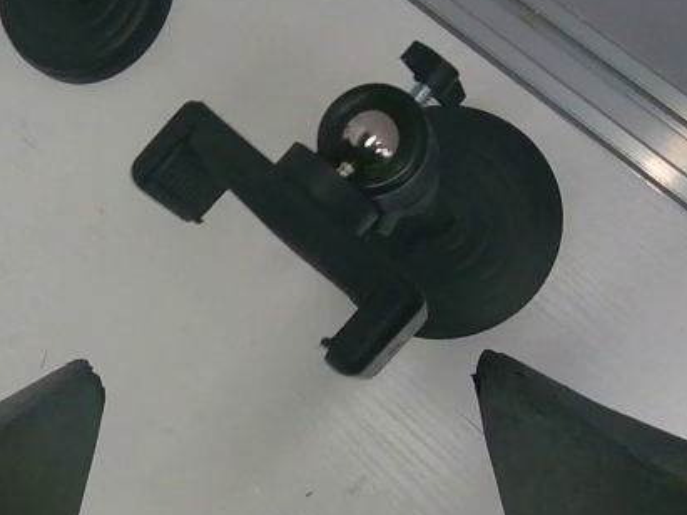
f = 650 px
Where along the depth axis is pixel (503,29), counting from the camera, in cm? 33.8 centimetres.
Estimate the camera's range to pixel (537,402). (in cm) 11.3 centimetres.
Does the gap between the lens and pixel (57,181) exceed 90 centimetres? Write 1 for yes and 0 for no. 0
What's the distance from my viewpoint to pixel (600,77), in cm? 32.1 centimetres.
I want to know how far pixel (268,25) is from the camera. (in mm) 357 millimetres.
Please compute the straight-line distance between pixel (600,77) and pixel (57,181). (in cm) 30.0 centimetres.
